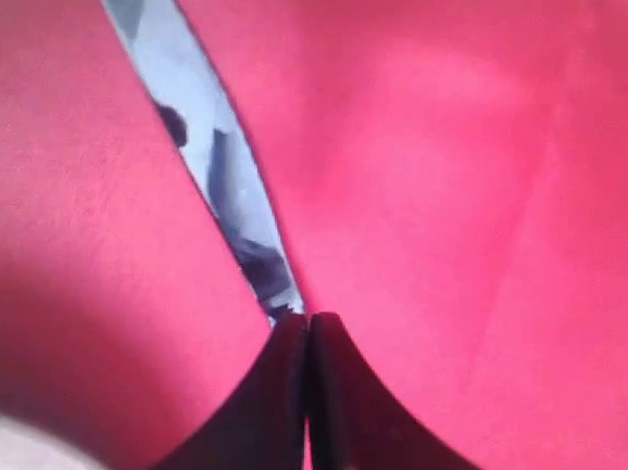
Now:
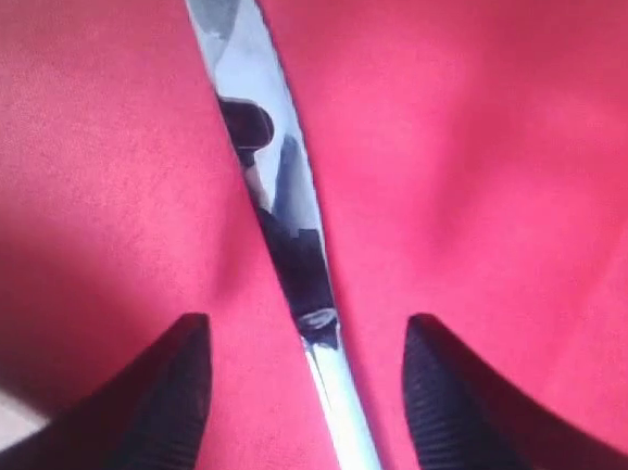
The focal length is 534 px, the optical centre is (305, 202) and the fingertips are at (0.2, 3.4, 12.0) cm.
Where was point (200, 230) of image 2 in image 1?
[158, 234]
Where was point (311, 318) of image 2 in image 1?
[275, 299]
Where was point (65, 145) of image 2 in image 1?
[11, 171]
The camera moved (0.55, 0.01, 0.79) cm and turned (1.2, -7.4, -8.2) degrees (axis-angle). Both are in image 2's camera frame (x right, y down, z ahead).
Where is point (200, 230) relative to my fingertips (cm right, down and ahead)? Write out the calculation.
Same point in image 1: (158, 234)
Lens distortion: small
With the camera's turn undone = (158, 234) rotated by (-1.2, 7.4, 8.2) degrees = (226, 228)
Disparity in x = 226 − 200 = 26 px
Pixels from centre = 226 − 305 = -79 px
Depth = (focal length × move right − pixels from centre × move ahead) ÷ disparity = (534 × 0.55 − (-79) × 0.79) ÷ 26 = (293.7 − (-62.41)) ÷ 26 = 356.11 ÷ 26 = 13.7 cm
Right of the camera = (x − centre x) × depth ÷ focal length = (200 − 305) × 13.7 ÷ 534 = -2.7 cm
Down from the camera = (y − centre y) × depth ÷ focal length = (230 − 202) × 13.7 ÷ 534 = 0.7 cm
Offset = (right, down, depth) − fingertips = (-2.7, 0.7, 13.7) − (0.2, 3.4, 12.0) = (-2.9, -2.7, 1.7) cm
If I closed now, would that point be between the fingertips? no
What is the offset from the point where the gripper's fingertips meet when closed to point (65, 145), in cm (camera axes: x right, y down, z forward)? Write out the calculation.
Same point in image 1: (11, 171)
Lens distortion: small
With the camera's turn undone = (11, 171) rotated by (-1.2, 7.4, 8.2) degrees = (102, 149)
Disparity in x = 102 − 65 = 37 px
Pixels from centre = 102 − 305 = -203 px
Depth = (focal length × move right − pixels from centre × move ahead) ÷ disparity = (534 × 0.55 − (-203) × 0.79) ÷ 37 = (293.7 − (-160.37)) ÷ 37 = 454.07 ÷ 37 = 12.3 cm
Right of the camera = (x − centre x) × depth ÷ focal length = (65 − 305) × 12.3 ÷ 534 = -5.5 cm
Down from the camera = (y − centre y) × depth ÷ focal length = (145 − 202) × 12.3 ÷ 534 = -1.3 cm
Offset = (right, down, depth) − fingertips = (-5.5, -1.3, 12.3) − (0.2, 3.4, 12.0) = (-5.7, -4.7, 0.3) cm
If I closed now, would that point be between the fingertips? no
